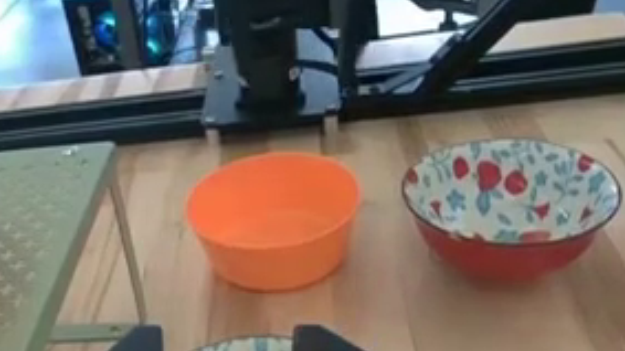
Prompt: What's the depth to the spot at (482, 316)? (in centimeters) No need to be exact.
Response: 45 centimeters

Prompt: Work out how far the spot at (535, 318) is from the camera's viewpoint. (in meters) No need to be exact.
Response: 0.45 meters

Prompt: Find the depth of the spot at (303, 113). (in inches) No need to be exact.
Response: 26 inches

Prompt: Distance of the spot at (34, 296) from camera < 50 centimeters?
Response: yes

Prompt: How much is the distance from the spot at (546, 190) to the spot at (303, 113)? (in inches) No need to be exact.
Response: 9 inches

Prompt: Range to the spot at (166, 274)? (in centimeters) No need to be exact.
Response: 50 centimeters

